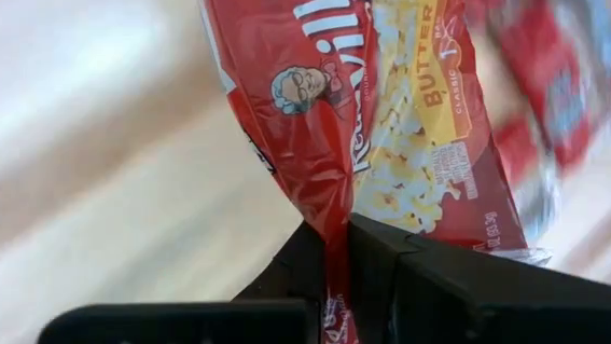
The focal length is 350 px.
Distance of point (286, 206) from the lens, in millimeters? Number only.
227
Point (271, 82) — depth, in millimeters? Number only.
91
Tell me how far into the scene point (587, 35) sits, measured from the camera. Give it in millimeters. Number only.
278
